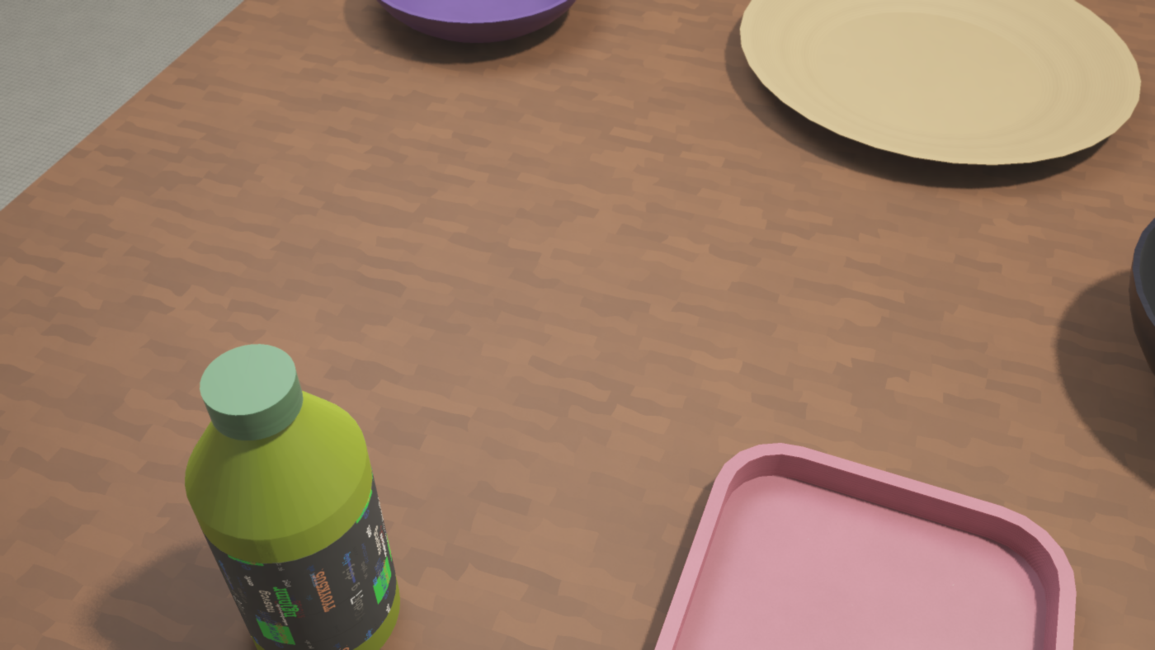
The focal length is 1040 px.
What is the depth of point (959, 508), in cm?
45.7
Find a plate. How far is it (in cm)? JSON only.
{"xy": [947, 73], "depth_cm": 72.1}
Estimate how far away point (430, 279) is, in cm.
58.0
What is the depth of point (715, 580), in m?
0.447
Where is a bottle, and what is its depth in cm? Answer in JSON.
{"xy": [290, 508], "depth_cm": 34.3}
